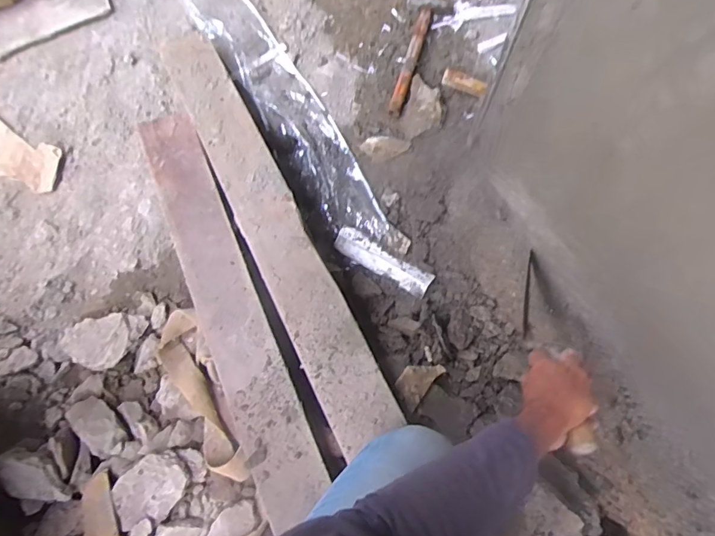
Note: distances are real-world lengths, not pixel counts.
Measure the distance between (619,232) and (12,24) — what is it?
1.413 meters

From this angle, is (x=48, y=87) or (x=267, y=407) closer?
(x=267, y=407)

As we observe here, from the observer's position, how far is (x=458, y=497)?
418 mm

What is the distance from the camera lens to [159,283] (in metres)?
1.010

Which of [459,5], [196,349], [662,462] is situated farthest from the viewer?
[459,5]

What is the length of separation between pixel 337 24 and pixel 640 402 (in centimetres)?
95.5

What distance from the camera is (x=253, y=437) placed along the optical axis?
771mm

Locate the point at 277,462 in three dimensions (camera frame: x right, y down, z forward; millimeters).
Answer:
(-128, 309, 755)

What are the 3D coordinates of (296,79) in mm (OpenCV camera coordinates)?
(-138, -424, 1066)

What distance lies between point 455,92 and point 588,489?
0.797 metres

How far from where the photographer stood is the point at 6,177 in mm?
1140

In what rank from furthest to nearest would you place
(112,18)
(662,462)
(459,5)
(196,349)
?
1. (112,18)
2. (459,5)
3. (196,349)
4. (662,462)

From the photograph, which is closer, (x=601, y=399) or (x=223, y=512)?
(x=601, y=399)

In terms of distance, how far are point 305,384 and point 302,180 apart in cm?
45.3

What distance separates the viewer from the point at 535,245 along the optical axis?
689 mm

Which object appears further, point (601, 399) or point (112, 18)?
point (112, 18)

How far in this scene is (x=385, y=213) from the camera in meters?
0.979

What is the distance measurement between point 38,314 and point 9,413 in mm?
201

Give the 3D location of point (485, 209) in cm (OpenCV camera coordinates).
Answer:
(23.2, -10.7, 85.7)

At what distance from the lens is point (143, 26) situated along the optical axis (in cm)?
114.5

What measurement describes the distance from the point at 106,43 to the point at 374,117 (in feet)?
2.280

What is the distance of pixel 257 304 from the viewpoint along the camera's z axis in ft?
2.780

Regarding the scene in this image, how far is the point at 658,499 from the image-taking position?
2.088 feet
